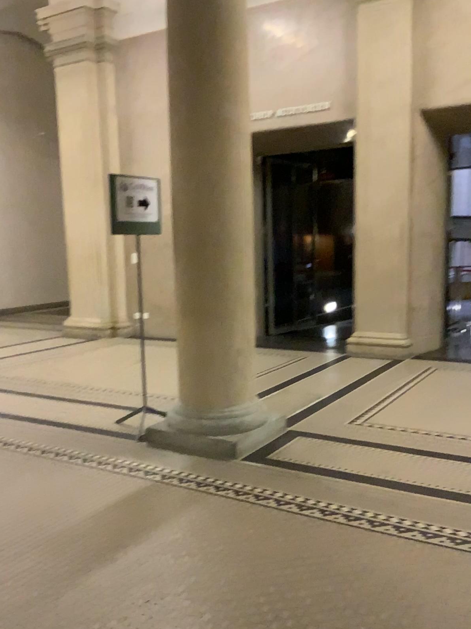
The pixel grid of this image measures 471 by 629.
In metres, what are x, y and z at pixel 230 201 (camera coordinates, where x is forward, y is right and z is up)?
(3.98, -0.03, 0.71)

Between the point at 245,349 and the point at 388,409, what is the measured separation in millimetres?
1342

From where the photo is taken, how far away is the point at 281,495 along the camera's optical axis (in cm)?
329

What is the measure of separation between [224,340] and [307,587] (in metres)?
1.92

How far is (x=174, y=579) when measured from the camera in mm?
2485

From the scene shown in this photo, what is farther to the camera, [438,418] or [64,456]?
[438,418]

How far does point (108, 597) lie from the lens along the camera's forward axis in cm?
237

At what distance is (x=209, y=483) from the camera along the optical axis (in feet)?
11.4

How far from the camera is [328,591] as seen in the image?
93.8 inches

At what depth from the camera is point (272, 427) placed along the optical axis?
4286 mm

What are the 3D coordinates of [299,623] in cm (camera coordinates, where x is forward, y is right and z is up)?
(219, 22, -107)

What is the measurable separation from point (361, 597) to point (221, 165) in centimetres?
259

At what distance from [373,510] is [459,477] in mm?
670

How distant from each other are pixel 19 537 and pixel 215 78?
2.79 metres

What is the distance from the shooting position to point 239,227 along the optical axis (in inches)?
158

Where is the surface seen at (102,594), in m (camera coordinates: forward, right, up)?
(2.39, -0.50, -1.06)

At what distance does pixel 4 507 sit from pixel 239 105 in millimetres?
2679

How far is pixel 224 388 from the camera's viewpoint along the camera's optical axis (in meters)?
4.14

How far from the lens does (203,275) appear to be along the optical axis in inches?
158
